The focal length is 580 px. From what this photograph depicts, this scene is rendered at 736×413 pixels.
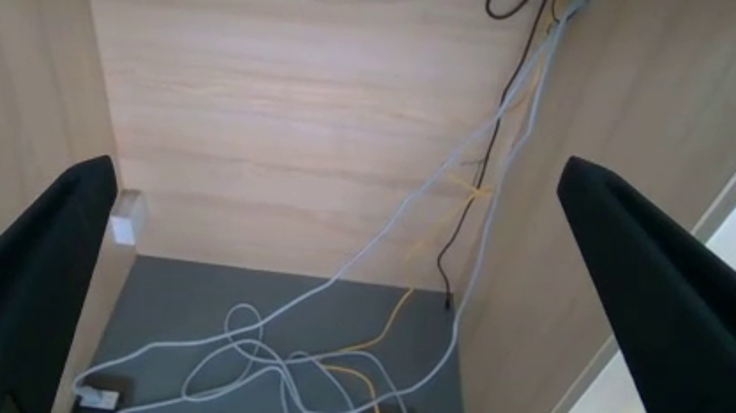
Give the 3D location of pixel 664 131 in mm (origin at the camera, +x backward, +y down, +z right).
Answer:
(-615, -73, 287)

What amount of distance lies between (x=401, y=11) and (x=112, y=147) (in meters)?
0.561

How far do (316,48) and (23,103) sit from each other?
16.92 inches

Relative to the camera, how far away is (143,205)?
111.5cm

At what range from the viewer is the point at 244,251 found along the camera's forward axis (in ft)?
4.028

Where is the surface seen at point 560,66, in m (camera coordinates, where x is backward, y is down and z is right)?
(-0.881, -0.201, 0.271)

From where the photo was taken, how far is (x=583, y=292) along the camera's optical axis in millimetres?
740

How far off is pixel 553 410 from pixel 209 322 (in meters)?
0.667

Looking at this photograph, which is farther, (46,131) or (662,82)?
(46,131)

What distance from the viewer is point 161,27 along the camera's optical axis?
88.2cm

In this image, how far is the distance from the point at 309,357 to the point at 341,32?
616 millimetres

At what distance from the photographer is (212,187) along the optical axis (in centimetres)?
110.5

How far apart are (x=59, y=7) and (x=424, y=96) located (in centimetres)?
56.3

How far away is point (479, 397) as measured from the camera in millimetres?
1063

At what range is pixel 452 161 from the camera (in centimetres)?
105.8

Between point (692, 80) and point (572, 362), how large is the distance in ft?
1.146

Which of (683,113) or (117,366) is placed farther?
(117,366)

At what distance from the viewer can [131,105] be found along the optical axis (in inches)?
38.39

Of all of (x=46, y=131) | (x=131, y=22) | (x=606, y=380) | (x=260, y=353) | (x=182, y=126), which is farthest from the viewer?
(x=260, y=353)

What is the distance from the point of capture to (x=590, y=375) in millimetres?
707

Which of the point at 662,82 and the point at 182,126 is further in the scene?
the point at 182,126

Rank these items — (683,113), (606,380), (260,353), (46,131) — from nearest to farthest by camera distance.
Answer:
1. (683,113)
2. (606,380)
3. (46,131)
4. (260,353)

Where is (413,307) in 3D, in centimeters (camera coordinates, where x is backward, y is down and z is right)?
(-124.9, 21.3, 8.9)
